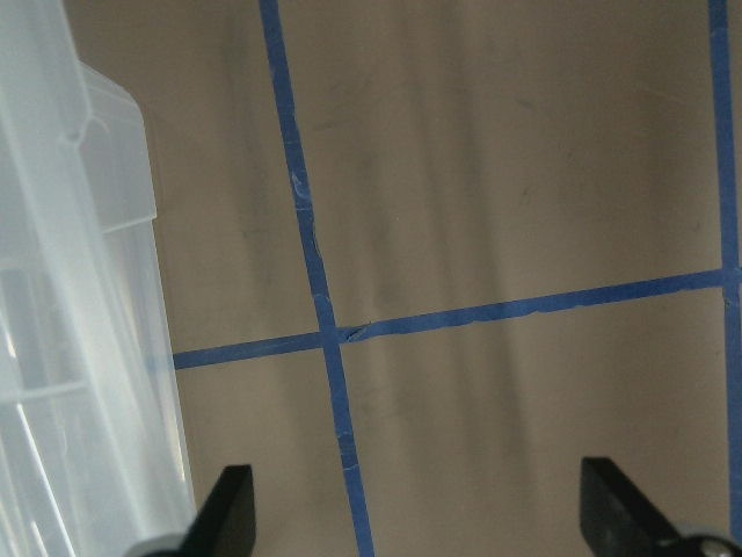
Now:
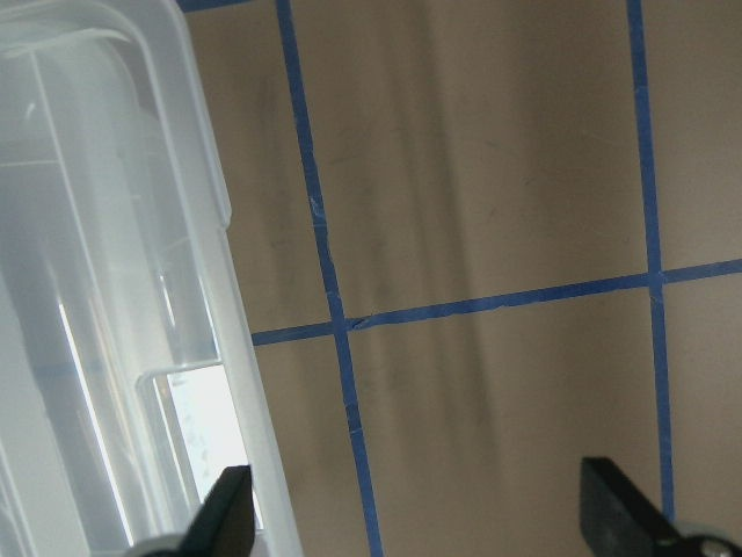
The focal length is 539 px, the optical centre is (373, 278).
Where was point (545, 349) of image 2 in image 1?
[590, 366]
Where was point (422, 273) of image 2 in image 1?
[435, 270]
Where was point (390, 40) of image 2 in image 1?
out of view
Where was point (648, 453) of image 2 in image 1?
[716, 493]
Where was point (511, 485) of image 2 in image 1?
[545, 533]
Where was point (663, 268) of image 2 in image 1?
[740, 263]
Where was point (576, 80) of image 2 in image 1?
[635, 20]
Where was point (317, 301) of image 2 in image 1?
[301, 305]
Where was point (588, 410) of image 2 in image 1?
[643, 441]
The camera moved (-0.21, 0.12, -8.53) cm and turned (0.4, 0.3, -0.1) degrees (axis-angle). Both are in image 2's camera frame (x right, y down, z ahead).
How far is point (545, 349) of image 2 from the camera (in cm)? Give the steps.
In image 1: (590, 366)
Lens distortion: small
Corrected for the turn = (590, 366) rotated by (-0.4, -0.3, 0.1) degrees = (587, 370)
Parallax in x = 587 - 545 = 42 px
Pixels from centre = 587 - 373 = 214 px
Depth = (focal length × move right - pixels from centre × move ahead) / parallax = (539 × (-0.21) - 214 × (-8.53)) / 42 = (-113.19 - (-1825.42)) / 42 = 1712.23 / 42 = 40.8 cm
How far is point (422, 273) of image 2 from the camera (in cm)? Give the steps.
In image 1: (435, 270)
Lens distortion: small
Corrected for the turn = (435, 270) rotated by (-0.4, -0.3, 0.1) degrees = (432, 274)
Parallax in x = 432 - 422 = 10 px
Pixels from centre = 432 - 373 = 59 px
Depth = (focal length × move right - pixels from centre × move ahead) / parallax = (539 × (-0.21) - 59 × (-8.53)) / 10 = (-113.19 - (-503.27)) / 10 = 390.08 / 10 = 39.0 cm
